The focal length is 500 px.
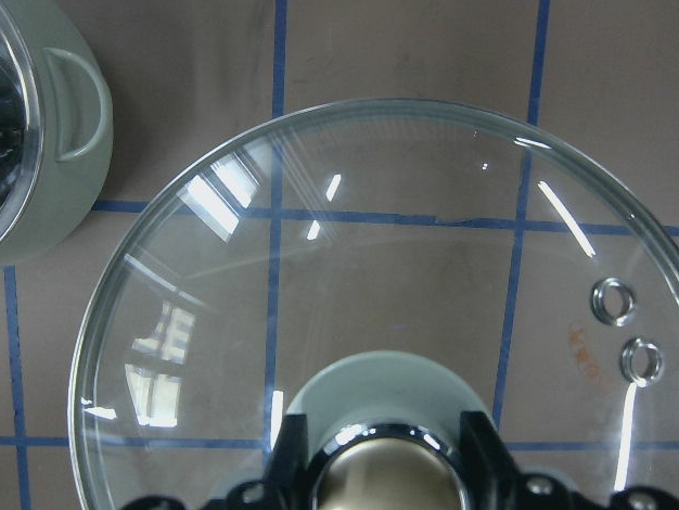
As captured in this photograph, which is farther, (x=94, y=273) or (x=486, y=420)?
(x=94, y=273)

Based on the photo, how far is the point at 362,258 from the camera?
0.467 metres

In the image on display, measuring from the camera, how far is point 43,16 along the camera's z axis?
1.119 ft

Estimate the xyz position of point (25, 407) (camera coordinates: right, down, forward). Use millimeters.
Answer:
(-306, 149, 492)

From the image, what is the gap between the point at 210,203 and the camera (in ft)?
0.669

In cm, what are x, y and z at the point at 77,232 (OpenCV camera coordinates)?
(-24.0, -2.0, 46.2)

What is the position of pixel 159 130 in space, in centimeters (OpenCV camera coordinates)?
(-16.0, -11.1, 44.8)

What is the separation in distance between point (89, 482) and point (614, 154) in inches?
19.24

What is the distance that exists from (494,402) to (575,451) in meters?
0.103

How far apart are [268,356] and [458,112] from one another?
0.337 meters

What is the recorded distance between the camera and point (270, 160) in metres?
0.198

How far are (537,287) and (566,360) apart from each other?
0.282 ft

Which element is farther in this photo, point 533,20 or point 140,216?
point 533,20

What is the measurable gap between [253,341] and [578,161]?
333mm

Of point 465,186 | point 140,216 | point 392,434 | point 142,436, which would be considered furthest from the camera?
point 465,186

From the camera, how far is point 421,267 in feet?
1.546

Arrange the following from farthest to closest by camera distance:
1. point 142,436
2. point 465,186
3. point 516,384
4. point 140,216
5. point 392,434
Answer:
point 516,384, point 465,186, point 142,436, point 140,216, point 392,434

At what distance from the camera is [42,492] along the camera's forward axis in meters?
0.511

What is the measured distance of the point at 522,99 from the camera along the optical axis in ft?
1.502

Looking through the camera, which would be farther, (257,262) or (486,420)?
(257,262)

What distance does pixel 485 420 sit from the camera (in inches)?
5.72

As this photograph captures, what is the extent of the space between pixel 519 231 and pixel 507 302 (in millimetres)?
77

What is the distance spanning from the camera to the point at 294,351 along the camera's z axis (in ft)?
1.557
